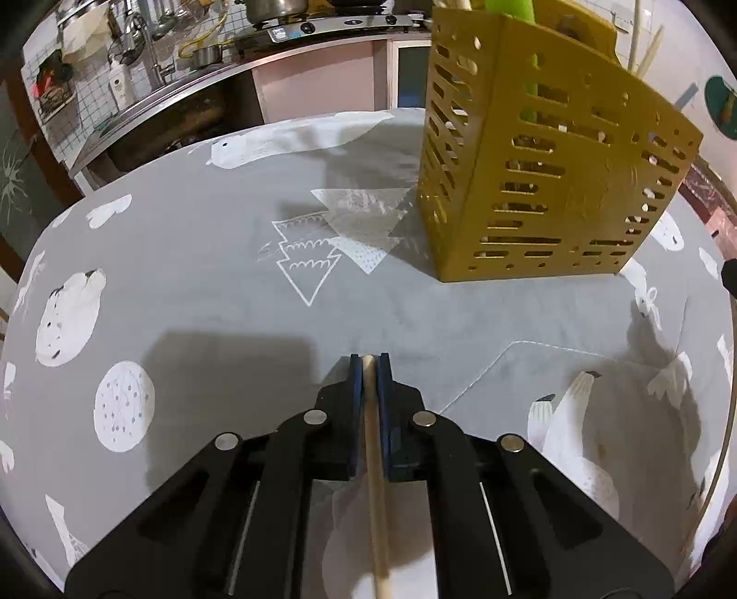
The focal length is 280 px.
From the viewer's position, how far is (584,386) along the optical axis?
11.1 centimetres

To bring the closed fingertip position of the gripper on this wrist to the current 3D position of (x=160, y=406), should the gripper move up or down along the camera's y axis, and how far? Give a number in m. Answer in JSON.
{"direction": "down", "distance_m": 0.024}

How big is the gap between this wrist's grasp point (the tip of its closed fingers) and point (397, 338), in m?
0.020

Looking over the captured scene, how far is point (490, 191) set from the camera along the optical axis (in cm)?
9.9

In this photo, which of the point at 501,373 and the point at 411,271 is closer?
the point at 501,373

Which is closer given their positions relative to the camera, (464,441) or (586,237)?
(464,441)

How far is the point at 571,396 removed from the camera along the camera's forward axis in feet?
0.357

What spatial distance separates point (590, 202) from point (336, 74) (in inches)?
43.68

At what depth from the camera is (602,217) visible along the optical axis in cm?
10.7

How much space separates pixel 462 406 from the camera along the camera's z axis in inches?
4.47

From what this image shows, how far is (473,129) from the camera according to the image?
0.082 m

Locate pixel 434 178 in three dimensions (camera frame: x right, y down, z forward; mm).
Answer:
(35, -61, 140)

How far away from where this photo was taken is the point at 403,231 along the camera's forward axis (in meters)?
0.166

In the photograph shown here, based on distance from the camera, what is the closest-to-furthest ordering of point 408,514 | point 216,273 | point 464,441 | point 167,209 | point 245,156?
point 464,441 < point 408,514 < point 216,273 < point 167,209 < point 245,156

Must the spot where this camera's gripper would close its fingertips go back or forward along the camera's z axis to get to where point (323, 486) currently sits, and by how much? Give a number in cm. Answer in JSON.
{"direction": "back", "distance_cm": 3.3}

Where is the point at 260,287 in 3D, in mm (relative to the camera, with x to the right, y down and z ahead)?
(-59, -3, 146)

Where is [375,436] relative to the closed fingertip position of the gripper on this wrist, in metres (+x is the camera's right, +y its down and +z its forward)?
(0.003, 0.023, -0.024)

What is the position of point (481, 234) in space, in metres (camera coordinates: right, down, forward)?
(0.050, -0.026, 0.119)

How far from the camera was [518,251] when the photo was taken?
0.129 meters

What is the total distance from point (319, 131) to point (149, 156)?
78.7cm

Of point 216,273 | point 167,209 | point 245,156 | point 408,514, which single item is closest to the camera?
point 408,514

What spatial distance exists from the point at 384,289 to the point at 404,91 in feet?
4.361

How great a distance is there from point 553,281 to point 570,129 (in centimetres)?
10.0

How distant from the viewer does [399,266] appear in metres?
0.152

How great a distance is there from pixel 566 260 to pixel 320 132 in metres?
0.219

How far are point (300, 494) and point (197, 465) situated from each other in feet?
0.094
